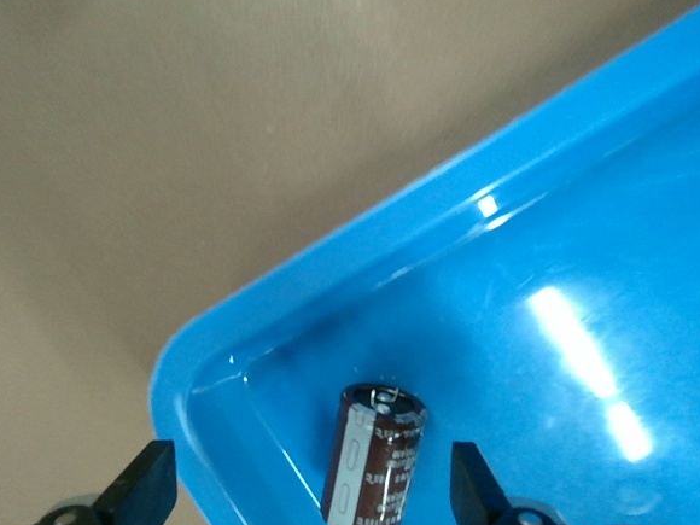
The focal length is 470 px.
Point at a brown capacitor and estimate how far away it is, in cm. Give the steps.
Pixel: (377, 462)
Opposite edges: (332, 455), (413, 472)
Span in pixels = sqrt((413 - 332)**2 + (472 - 455)**2) = 83 px
Real span ~ 2.8 cm
Distance from the camera = focal length * real span / span in pixels = 470 * 2.8 / 83 = 15.9 cm
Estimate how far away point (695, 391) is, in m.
0.159
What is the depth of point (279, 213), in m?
0.172
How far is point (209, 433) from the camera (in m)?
0.161
